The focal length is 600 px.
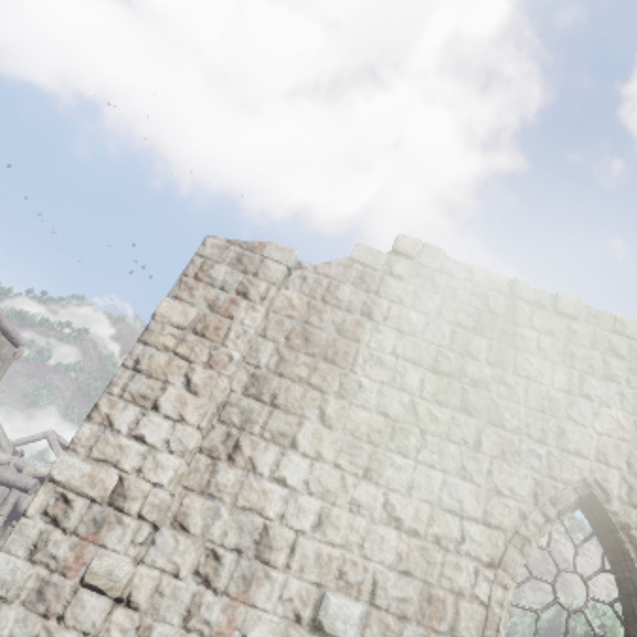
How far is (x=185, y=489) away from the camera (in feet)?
25.9

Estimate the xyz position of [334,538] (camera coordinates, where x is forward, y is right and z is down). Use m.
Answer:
(7.65, 0.27, 2.55)

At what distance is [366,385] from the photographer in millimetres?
8502

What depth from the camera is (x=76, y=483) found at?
25.0 ft

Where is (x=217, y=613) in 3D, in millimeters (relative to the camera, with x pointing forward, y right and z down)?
(7331, -978, 3116)

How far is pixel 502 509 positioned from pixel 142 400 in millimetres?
4669

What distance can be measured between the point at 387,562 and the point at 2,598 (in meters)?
3.91

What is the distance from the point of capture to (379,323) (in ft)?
29.3

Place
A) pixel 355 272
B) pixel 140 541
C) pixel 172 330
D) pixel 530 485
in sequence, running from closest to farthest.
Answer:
pixel 140 541
pixel 530 485
pixel 172 330
pixel 355 272

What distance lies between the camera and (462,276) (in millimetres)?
9393

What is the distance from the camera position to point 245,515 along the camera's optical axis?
777cm

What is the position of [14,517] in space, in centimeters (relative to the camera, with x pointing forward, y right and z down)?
(3132, -1298, 851)

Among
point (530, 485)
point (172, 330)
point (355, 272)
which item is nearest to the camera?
point (530, 485)

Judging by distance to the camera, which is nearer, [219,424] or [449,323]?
[219,424]

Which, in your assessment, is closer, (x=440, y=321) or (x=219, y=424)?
(x=219, y=424)

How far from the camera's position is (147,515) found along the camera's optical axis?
746 centimetres

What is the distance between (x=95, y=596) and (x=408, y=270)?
5514mm

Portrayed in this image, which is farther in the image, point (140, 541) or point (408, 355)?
point (408, 355)

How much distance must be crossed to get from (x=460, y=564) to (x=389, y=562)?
2.83ft

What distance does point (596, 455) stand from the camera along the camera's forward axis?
8023 millimetres

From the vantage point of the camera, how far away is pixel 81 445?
7.84 meters

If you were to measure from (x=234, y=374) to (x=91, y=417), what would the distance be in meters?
1.66

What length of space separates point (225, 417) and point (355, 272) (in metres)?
2.78
